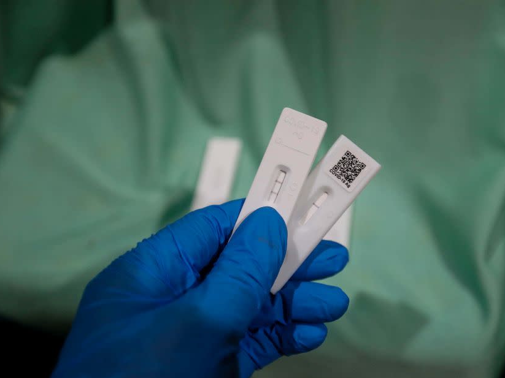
Operator: The white rapid test cassette seen at x=325, y=201 width?
Robot: Approximately 18 millimetres.
Operator: Let's figure out how wide the black qr code label is.
Robot: About 12 millimetres.
Operator: For this image, determine the depth of the white rapid test cassette seen at x=325, y=201.
Robot: About 191 millimetres from the camera.
